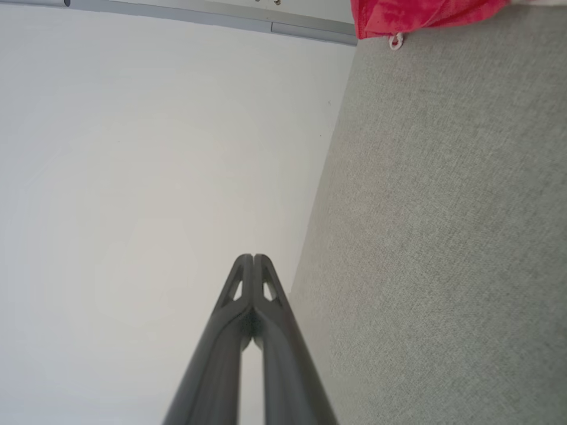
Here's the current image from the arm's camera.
The real-world distance between the spot at (458, 128) and the spot at (73, 166) is approximately 61 centimetres.
Checking the spot at (113, 352) against the spot at (2, 65), the one with less depth is the spot at (2, 65).
The camera sees the spot at (312, 147) at a depth of 63 centimetres.
The image puts the spot at (458, 128) at a depth of 18 centimetres.
